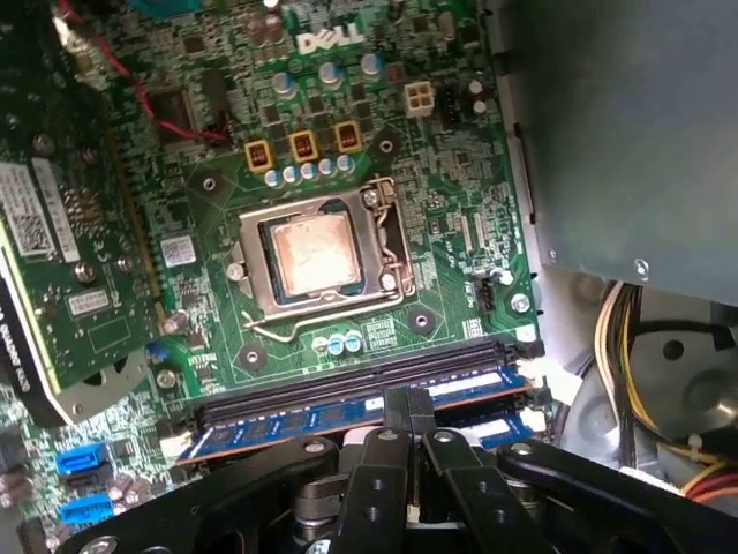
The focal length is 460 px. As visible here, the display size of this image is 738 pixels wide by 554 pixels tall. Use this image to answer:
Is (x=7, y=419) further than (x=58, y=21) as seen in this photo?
Yes

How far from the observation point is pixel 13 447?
19.8 centimetres

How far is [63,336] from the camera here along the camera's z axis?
0.132 metres

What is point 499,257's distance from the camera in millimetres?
196

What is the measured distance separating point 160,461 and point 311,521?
0.422ft

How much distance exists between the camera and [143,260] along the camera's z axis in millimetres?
184

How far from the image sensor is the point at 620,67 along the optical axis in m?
0.121

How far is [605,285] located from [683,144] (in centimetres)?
11.1

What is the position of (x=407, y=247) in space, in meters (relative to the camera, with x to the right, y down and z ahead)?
(0.016, -0.015, 0.193)

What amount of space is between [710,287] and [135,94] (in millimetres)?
208

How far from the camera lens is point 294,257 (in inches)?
7.45

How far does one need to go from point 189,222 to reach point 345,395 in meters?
0.099

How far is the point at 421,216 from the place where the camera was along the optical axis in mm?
193

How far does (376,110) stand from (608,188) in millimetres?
95

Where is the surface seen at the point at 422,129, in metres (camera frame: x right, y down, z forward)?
(0.022, -0.063, 0.188)

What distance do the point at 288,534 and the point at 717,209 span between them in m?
0.122

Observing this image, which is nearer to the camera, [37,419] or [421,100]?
[37,419]

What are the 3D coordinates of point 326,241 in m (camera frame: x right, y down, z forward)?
(-0.018, -0.017, 0.189)

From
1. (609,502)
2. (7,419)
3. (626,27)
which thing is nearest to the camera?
(609,502)

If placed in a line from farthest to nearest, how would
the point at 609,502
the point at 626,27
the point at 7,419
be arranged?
the point at 7,419 > the point at 626,27 > the point at 609,502

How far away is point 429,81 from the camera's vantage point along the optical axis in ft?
0.610

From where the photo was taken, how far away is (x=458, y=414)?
194 millimetres

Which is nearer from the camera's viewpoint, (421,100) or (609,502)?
(609,502)
